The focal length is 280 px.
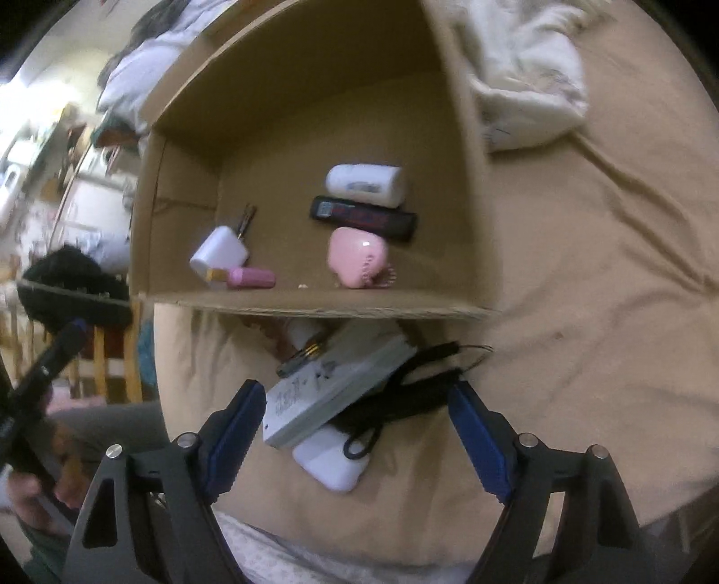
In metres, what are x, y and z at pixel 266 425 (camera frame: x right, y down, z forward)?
(-0.065, 0.081, 0.177)

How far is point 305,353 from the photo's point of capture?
17.9 cm

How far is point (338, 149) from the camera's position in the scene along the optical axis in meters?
0.191

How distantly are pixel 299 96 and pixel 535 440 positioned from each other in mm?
280

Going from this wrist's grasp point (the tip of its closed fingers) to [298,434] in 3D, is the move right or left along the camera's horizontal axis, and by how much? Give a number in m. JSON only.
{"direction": "left", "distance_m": 0.040}

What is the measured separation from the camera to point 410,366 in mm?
160

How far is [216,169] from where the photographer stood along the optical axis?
262 millimetres

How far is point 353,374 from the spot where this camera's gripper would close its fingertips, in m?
0.024

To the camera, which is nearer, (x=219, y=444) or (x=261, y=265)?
(x=219, y=444)

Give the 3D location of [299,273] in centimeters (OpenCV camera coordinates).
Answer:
(-4.5, -3.0, 21.2)

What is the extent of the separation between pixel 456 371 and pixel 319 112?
0.234 metres

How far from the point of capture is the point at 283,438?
6.66 inches

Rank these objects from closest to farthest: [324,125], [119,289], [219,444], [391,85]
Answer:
[219,444]
[391,85]
[324,125]
[119,289]

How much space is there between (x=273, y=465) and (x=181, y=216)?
25.9cm

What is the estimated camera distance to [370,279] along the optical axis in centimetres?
16.3

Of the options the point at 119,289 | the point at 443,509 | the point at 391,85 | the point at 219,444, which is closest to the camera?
the point at 219,444

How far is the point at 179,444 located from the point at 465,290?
0.155m

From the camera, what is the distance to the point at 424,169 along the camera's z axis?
0.528 feet

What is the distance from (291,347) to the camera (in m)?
0.208

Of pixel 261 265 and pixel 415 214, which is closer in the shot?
pixel 415 214

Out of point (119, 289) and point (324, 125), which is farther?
point (119, 289)

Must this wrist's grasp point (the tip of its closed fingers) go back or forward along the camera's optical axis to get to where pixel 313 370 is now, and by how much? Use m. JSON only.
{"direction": "forward", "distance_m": 0.044}

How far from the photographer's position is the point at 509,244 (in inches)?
5.72

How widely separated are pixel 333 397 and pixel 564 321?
0.468 feet

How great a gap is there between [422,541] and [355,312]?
0.571ft

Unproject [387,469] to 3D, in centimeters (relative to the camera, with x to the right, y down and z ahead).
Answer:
(1.9, 10.3, 16.0)

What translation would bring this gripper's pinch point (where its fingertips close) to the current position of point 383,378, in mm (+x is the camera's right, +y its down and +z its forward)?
(14, 2, 28)
